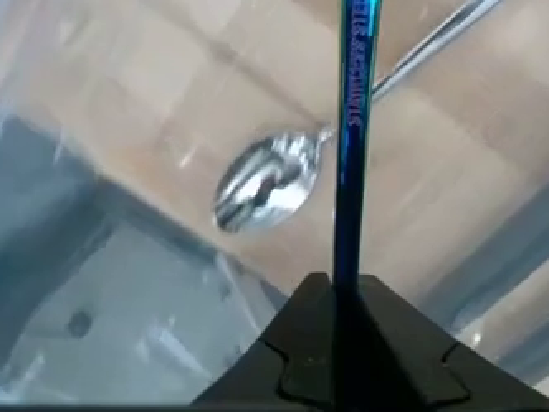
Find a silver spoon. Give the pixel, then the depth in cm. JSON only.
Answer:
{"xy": [308, 153], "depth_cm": 28.0}

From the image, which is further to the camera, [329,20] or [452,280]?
[452,280]

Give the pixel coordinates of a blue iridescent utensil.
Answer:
[353,53]

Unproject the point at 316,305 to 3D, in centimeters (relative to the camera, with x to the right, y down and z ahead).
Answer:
(0.7, 1.6, 9.0)

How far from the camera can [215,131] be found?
285 mm

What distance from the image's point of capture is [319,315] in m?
0.084

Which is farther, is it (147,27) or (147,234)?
(147,234)

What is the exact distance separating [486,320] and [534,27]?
0.165 m

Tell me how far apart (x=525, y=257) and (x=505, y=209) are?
0.106 feet

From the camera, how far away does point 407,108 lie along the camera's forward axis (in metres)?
0.259

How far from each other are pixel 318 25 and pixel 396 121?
5.9 cm

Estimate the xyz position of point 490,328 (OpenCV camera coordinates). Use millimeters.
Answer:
(127, 72, 313)

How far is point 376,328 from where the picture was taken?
80mm

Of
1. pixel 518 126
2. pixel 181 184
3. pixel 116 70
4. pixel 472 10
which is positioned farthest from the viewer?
pixel 181 184

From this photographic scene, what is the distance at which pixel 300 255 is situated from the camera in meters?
0.314

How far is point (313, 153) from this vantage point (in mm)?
280

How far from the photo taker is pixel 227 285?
32.7 centimetres

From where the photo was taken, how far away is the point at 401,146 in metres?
0.269
